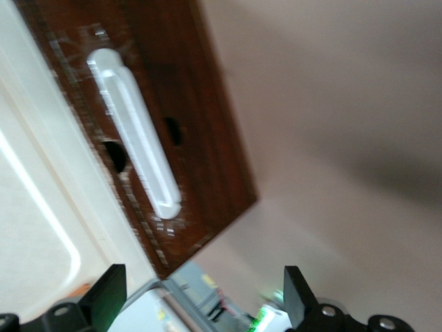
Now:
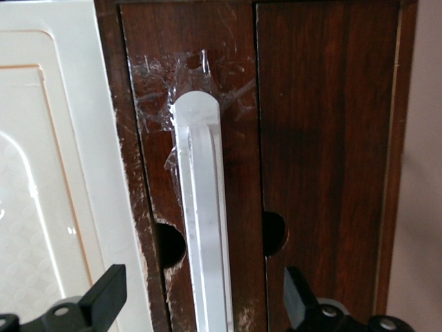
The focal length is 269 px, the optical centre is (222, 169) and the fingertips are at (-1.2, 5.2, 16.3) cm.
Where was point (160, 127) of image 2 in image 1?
[86, 75]
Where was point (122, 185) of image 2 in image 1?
[71, 123]
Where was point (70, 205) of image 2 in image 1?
[37, 148]
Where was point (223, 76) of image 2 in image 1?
[114, 38]
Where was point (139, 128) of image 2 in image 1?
[75, 79]
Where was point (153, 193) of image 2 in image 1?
[98, 120]
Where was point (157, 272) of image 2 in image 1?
[117, 174]
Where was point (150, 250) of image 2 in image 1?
[109, 161]
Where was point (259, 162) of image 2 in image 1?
[153, 87]
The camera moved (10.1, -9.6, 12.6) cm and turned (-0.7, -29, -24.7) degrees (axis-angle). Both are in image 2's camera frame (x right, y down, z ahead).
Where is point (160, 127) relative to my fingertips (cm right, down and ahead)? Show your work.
Same point in image 1: (86, 75)
Lens distortion: small
Corrected for the turn = (86, 75) rotated by (0.7, 29, 24.7) degrees = (275, 62)
Parallax in x = 275 − 160 = 115 px
Pixels from centre = 275 − 222 = 53 px
Depth = (focal length × move right − pixels from centre × move ahead) / parallax = (269 × 10.1 − 53 × 12.6) / 115 = (2716.9 − 667.8) / 115 = 2049.1 / 115 = 17.8 cm
Right of the camera = (x − centre x) × depth / focal length = (160 − 222) × 17.8 / 269 = -4.1 cm
Down from the camera = (y − centre y) × depth / focal length = (127 − 169) × 17.8 / 269 = -2.8 cm
From the fingertips = (right, down, depth) − fingertips = (-4.1, -2.8, 17.8) − (-1.2, 5.2, 16.3) = (-2.9, -8.0, 1.5) cm
If I closed now, would that point be between the fingertips? no
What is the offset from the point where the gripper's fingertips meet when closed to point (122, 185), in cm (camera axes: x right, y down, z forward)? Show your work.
Same point in image 1: (71, 123)
Lens distortion: small
Corrected for the turn = (71, 123) rotated by (0.7, 29, 24.7) degrees = (246, 100)
Parallax in x = 246 − 122 = 124 px
Pixels from centre = 246 − 222 = 24 px
Depth = (focal length × move right − pixels from centre × move ahead) / parallax = (269 × 10.1 − 24 × 12.6) / 124 = (2716.9 − 302.4) / 124 = 2414.5 / 124 = 19.5 cm
Right of the camera = (x − centre x) × depth / focal length = (122 − 222) × 19.5 / 269 = -7.2 cm
Down from the camera = (y − centre y) × depth / focal length = (185 − 169) × 19.5 / 269 = 1.2 cm
From the fingertips = (right, down, depth) − fingertips = (-7.2, 1.2, 19.5) − (-1.2, 5.2, 16.3) = (-6.0, -4.0, 3.2) cm
If I closed now, would that point be between the fingertips? no
